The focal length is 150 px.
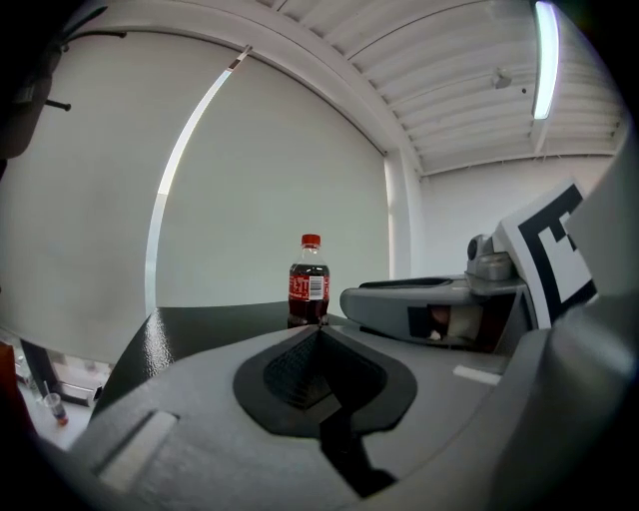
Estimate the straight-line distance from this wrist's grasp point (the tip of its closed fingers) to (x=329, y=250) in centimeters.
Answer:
82.4

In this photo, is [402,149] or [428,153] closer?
[402,149]

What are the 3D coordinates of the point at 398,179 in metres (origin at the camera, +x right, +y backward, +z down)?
(0.937, -1.562, -0.877)

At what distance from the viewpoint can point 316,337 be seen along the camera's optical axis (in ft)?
0.317

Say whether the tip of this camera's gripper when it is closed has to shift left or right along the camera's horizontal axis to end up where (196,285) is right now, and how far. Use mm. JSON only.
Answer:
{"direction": "left", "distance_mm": 467}

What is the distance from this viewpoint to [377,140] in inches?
58.09

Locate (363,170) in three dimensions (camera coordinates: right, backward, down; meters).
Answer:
(0.412, -1.270, -0.773)

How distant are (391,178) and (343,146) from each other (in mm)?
851

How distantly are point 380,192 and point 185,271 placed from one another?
1.703 metres

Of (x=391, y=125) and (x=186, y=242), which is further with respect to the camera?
(x=391, y=125)

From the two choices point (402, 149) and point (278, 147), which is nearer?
point (278, 147)

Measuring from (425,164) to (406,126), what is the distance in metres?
0.868

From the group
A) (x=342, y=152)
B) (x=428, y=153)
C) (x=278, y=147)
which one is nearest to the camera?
(x=278, y=147)

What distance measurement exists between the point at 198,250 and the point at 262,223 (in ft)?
0.946

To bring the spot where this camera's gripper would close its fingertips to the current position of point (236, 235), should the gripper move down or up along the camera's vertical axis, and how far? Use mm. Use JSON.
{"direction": "up", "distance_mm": 128}

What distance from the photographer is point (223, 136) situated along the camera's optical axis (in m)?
0.510

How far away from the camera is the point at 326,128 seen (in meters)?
0.958

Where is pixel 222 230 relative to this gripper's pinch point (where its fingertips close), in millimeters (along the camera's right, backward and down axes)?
(-394, -426, -145)

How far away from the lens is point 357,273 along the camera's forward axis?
1.123 metres

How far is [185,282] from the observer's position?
1.439 feet

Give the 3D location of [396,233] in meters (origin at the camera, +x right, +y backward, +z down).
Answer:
(0.857, -1.561, -0.224)

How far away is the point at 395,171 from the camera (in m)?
1.583

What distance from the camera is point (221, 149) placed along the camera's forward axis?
0.512 meters

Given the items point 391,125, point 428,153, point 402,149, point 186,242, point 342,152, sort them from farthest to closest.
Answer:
point 428,153
point 402,149
point 391,125
point 342,152
point 186,242

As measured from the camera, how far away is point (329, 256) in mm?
926

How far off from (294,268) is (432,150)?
288.6 centimetres

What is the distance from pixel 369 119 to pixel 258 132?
4.138 ft
